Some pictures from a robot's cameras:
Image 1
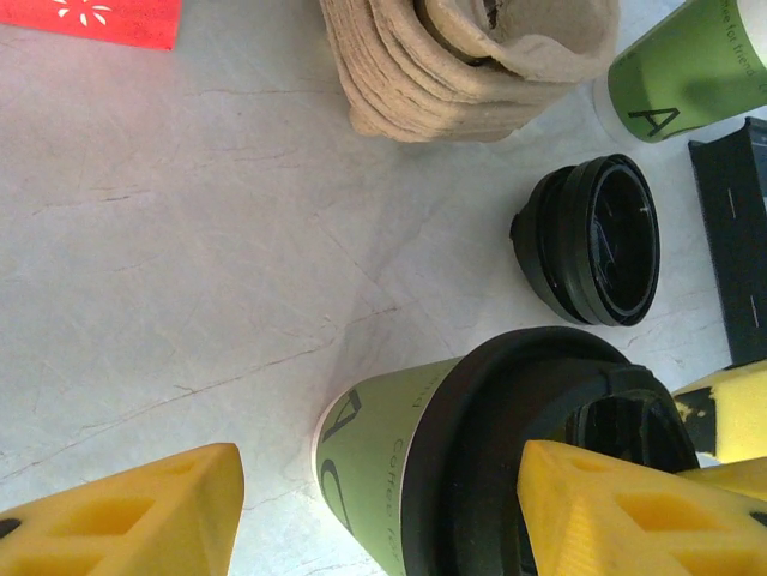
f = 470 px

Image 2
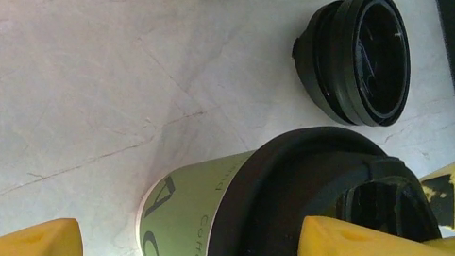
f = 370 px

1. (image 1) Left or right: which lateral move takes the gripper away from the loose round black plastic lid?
left
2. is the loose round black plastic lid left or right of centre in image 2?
right
